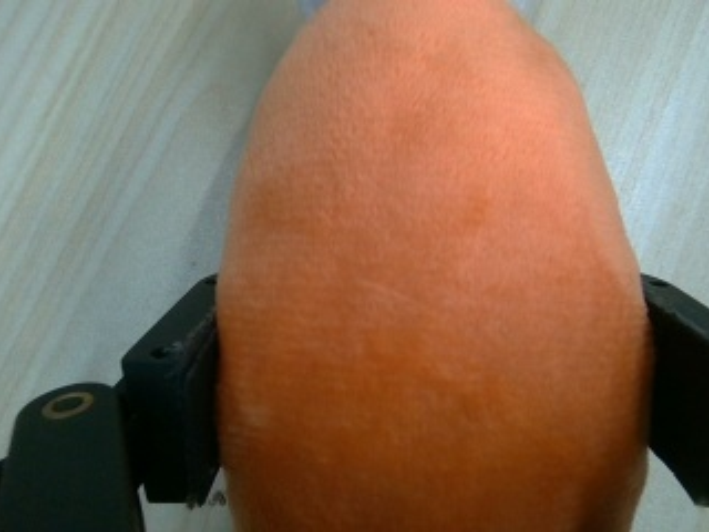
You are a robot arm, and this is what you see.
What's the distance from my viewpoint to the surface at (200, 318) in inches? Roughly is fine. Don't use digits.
three inches
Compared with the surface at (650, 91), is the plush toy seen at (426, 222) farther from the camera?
no
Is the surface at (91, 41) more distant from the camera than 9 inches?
no
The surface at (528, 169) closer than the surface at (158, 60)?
yes
